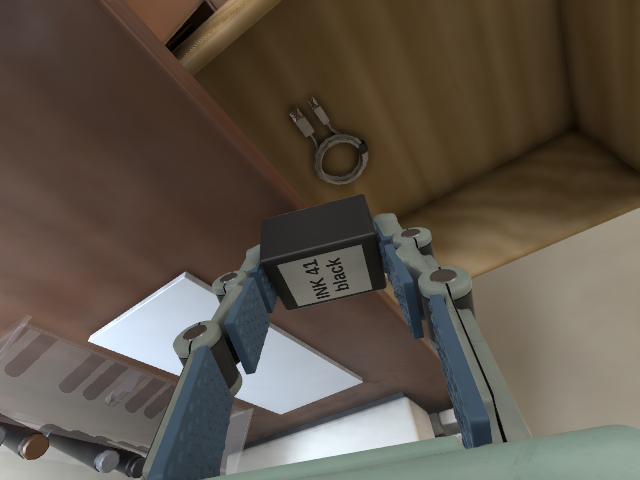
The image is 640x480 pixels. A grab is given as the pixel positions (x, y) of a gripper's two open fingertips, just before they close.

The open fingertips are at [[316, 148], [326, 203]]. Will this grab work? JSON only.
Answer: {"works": false, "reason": "finger_hits_object"}

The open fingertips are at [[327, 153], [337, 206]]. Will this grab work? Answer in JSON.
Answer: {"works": false, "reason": "finger_hits_object"}

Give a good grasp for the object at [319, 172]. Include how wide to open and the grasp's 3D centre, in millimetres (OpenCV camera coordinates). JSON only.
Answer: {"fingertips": [[307, 160], [369, 140]], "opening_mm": 82, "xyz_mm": [24, -114, 440]}

